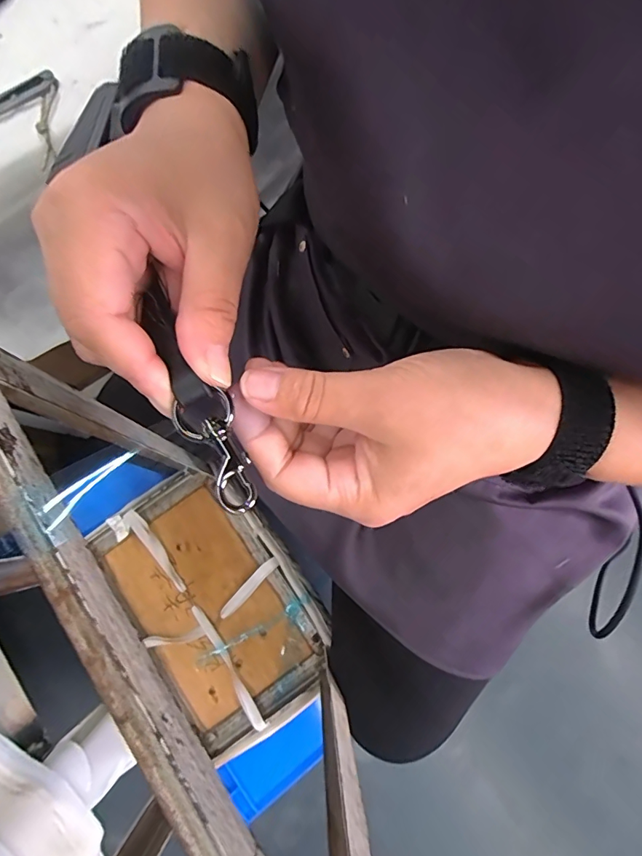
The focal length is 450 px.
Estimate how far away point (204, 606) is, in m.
0.580
